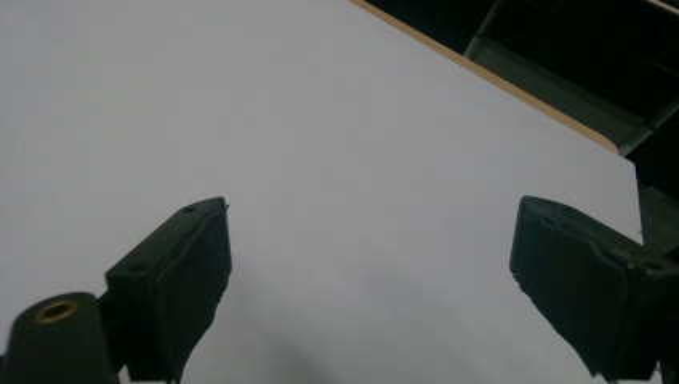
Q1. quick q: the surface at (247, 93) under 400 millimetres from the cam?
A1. Yes.

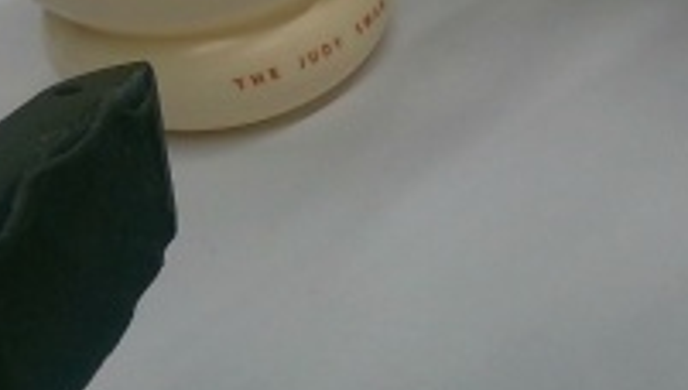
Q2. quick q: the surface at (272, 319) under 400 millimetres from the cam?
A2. Yes.

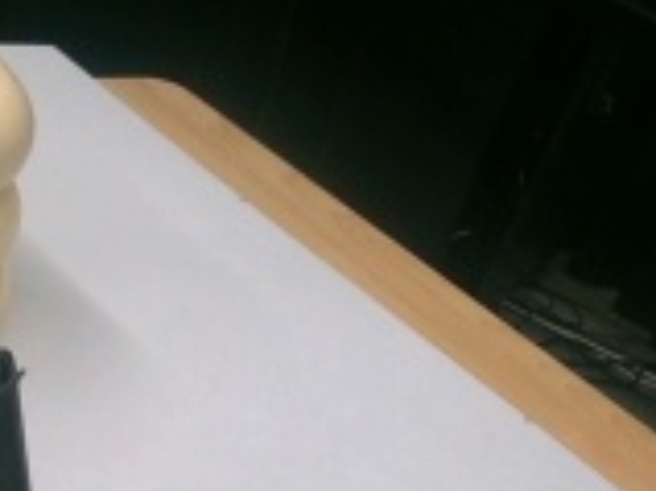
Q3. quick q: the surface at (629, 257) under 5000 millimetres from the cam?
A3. Yes.

